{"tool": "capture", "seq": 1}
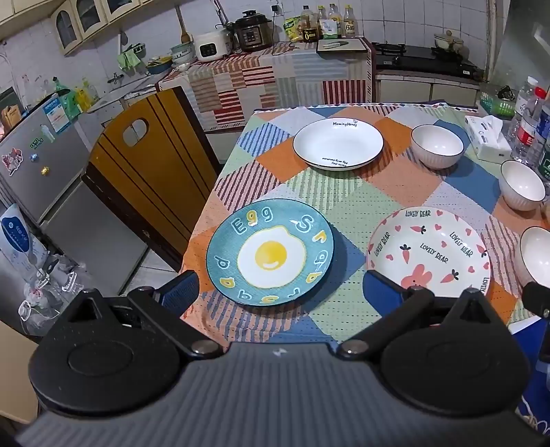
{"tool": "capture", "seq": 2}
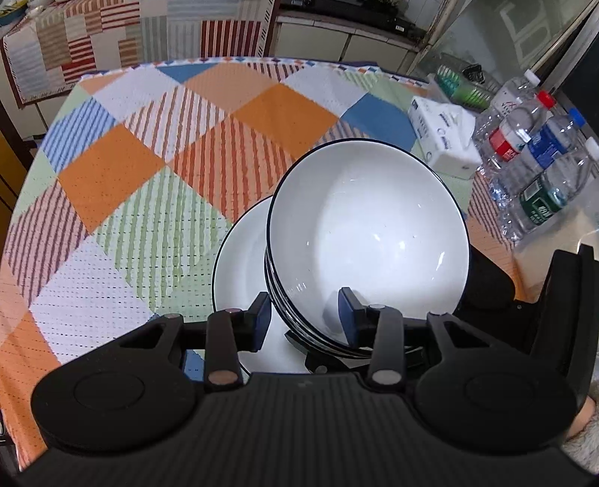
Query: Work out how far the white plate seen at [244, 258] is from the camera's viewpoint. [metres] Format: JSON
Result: {"result_m": 0.221}
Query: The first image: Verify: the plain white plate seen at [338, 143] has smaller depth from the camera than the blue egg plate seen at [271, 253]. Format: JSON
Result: {"result": false}
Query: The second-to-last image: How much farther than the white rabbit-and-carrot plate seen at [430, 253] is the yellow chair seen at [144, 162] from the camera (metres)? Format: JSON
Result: {"result_m": 0.248}
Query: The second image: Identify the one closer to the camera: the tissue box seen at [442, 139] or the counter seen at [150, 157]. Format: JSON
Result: {"result": "counter"}
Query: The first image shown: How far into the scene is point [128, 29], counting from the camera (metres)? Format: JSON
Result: {"result_m": 1.439}
